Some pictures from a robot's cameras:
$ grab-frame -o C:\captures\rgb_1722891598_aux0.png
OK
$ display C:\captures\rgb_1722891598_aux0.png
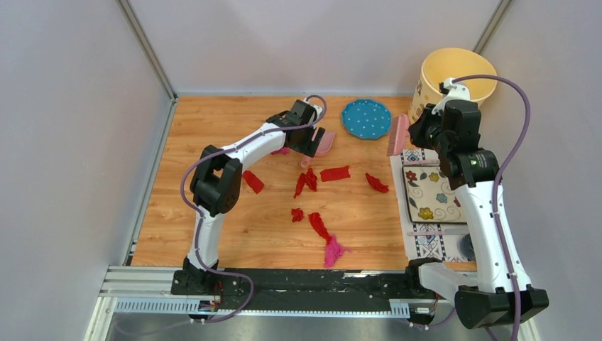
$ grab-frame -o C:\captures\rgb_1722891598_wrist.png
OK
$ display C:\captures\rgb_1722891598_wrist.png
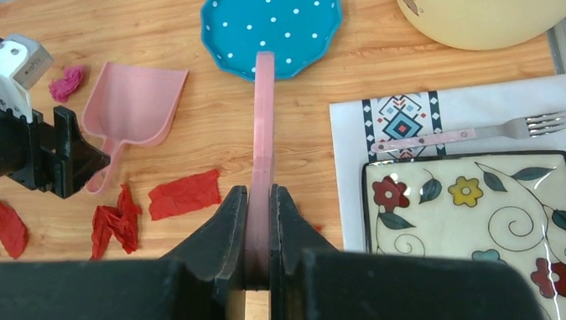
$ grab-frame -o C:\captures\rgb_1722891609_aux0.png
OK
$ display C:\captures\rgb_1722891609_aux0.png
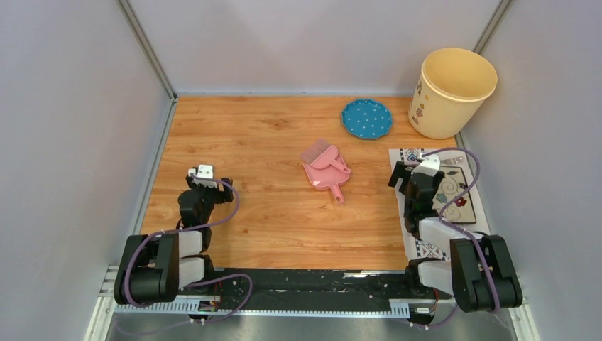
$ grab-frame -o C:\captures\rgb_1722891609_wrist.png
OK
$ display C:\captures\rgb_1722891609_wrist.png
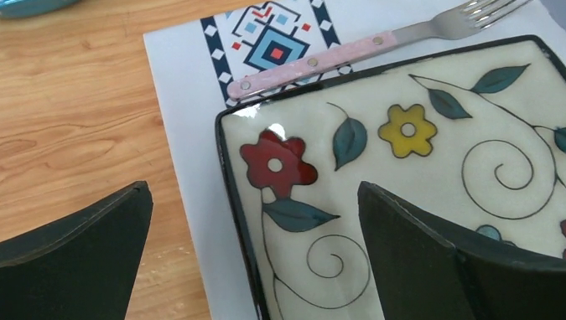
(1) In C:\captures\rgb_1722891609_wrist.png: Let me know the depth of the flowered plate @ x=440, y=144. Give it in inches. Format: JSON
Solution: {"answer_in": 8.5}
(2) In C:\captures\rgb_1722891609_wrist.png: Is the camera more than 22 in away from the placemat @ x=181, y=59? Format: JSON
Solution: {"answer": false}
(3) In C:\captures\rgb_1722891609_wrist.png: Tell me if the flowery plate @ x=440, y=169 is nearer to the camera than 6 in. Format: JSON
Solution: {"answer": false}
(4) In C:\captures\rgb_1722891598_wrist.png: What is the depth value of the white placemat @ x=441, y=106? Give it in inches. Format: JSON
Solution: {"answer_in": 17.4}
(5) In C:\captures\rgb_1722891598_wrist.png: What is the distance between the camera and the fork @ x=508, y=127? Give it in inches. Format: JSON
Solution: {"answer_in": 16.7}
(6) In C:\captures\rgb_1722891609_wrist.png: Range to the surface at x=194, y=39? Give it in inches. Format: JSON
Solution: {"answer_in": 9.5}
